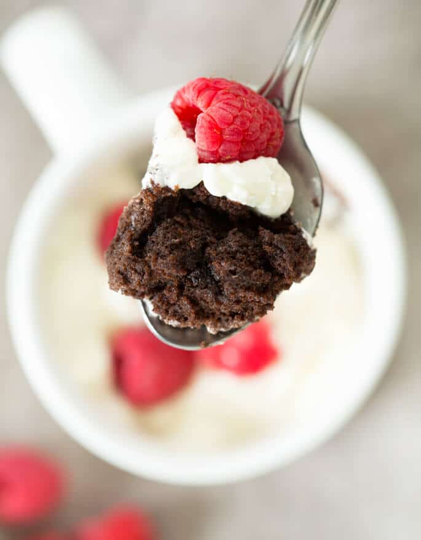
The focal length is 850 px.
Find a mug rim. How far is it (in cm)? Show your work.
Pixel: (61, 397)
Edge pixels: (9, 262), (369, 391)
Size in the image = √((369 - 9)² + (391 - 262)²) = 382 px
Real size ≈ 10.0 cm
Depth = focal length · real size / size in the image = 850 · 10.0 / 382 = 22.3 cm
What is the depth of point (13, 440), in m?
0.271
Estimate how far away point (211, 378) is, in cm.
25.4
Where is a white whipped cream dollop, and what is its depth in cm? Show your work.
Pixel: (216, 177)
Edge pixels: (153, 147), (292, 200)
Size in the image = √((292 - 153)² + (200 - 147)²) = 149 px
Real size ≈ 2.8 cm
Depth = focal length · real size / size in the image = 850 · 2.8 / 149 = 16.0 cm
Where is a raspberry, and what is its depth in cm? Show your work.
Pixel: (228, 121)
Edge pixels: (174, 96), (281, 143)
Size in the image = √((281 - 174)² + (143 - 96)²) = 117 px
Real size ≈ 2.2 cm
Depth = focal length · real size / size in the image = 850 · 2.2 / 117 = 16.0 cm
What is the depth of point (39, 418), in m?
0.270
